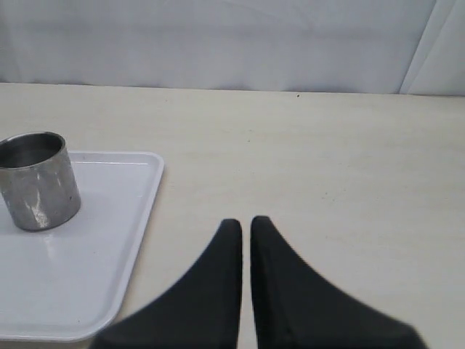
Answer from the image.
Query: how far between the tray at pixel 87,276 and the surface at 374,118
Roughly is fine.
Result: ~20 in
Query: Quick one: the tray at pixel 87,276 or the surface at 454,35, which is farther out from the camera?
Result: the surface at 454,35
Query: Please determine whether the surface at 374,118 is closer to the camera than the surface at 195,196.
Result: nope
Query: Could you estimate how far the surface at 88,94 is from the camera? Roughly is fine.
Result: ~26 in
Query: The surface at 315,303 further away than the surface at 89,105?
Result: nope
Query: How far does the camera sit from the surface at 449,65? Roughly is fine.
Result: ~26 in
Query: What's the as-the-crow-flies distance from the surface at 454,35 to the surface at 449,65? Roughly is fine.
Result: ~2 in
